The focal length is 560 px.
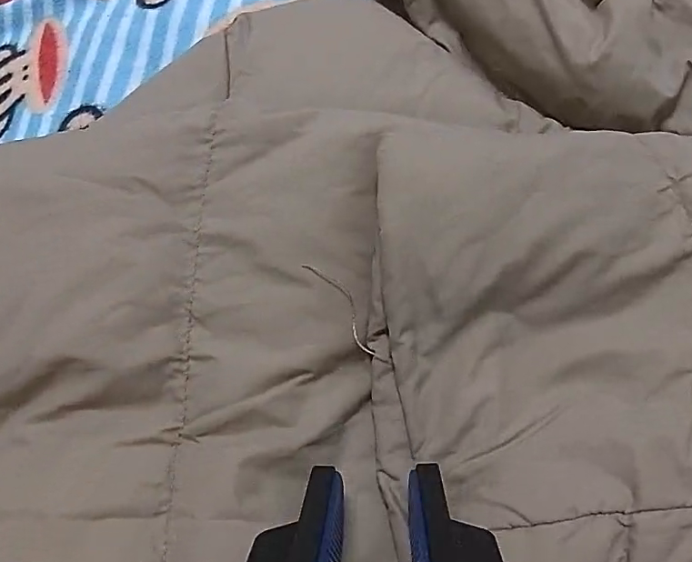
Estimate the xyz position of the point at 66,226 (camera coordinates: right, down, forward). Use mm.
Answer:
(-85, -18, 156)

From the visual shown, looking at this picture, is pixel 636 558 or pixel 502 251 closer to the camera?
pixel 636 558

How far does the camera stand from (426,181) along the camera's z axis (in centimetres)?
14.9

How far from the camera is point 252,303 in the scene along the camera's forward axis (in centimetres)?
14.1

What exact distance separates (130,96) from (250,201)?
90 mm

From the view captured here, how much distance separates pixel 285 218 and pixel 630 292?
9.4 centimetres

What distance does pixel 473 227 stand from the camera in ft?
0.466

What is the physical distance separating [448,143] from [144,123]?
9.7cm

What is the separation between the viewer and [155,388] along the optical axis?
0.442ft

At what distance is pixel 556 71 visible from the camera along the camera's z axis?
0.600 feet

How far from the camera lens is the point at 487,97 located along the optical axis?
18.6cm

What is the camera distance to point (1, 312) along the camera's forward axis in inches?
5.93

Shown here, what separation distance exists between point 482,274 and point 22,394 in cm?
13.3

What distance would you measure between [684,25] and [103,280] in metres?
0.240

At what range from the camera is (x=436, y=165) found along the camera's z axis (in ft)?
0.497

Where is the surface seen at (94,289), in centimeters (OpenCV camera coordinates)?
(-7.1, 0.1, 14.7)

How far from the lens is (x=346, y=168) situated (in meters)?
0.156

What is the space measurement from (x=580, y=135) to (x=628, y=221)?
34mm

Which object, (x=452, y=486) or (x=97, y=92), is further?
(x=97, y=92)

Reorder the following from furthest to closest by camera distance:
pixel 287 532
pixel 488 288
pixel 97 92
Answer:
pixel 97 92 > pixel 488 288 > pixel 287 532

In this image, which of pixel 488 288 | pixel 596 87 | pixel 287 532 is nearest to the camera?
pixel 287 532

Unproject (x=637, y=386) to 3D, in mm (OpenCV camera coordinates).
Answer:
(73, 25, 124)

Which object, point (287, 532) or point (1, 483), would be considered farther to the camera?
point (1, 483)
